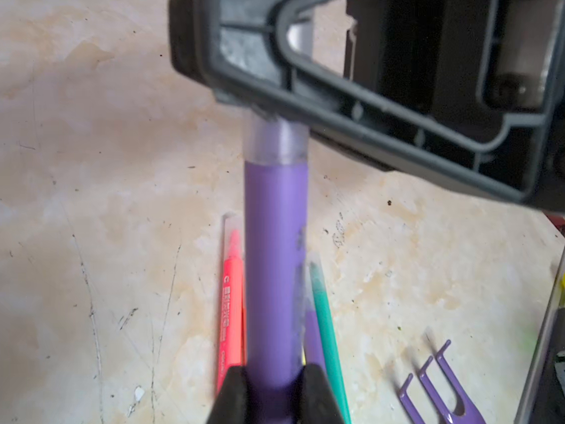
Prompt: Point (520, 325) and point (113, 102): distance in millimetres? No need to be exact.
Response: 501 mm

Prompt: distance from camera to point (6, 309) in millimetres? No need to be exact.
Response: 201 mm

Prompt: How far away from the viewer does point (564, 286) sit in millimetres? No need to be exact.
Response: 489 mm

